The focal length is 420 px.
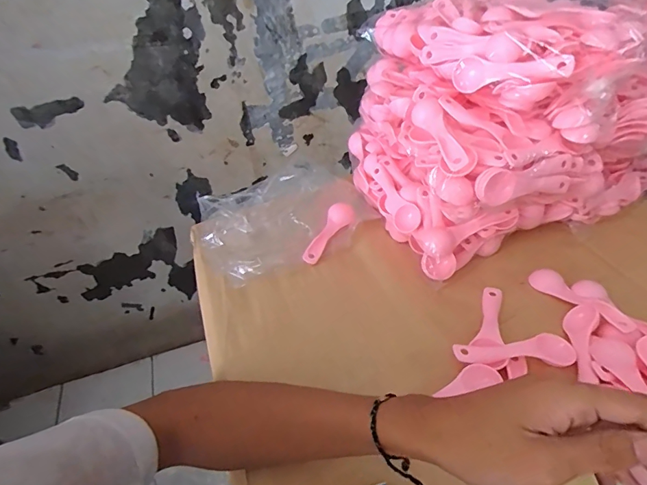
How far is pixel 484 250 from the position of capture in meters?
0.507

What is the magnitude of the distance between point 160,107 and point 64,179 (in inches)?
12.79

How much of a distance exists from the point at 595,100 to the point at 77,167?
111.1 cm

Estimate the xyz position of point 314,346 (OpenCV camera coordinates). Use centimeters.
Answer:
(-1.0, 11.5, 46.1)

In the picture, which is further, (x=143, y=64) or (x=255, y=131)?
(x=255, y=131)

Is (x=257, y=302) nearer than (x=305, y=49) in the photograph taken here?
Yes

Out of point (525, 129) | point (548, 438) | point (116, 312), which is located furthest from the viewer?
point (116, 312)

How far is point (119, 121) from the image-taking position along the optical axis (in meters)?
1.023

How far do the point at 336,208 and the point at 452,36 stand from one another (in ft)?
0.823

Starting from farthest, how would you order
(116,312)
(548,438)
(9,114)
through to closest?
1. (116,312)
2. (9,114)
3. (548,438)

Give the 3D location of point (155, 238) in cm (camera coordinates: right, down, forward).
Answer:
(-50.3, -1.3, 125.4)

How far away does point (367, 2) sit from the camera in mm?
1003

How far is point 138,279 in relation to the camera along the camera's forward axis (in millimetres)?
1334

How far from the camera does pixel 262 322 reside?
1.607ft

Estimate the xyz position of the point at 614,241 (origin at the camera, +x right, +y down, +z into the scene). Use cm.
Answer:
(35.5, -0.1, 51.0)

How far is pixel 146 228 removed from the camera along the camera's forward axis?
4.028 feet

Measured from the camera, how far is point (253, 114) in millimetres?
1087

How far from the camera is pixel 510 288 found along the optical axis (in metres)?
0.477

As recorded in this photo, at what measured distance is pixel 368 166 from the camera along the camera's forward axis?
579 mm

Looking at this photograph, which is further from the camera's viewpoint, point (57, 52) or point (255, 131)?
point (255, 131)

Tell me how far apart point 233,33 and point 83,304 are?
0.954 meters

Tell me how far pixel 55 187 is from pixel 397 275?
3.270 ft

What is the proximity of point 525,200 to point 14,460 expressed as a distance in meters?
0.494
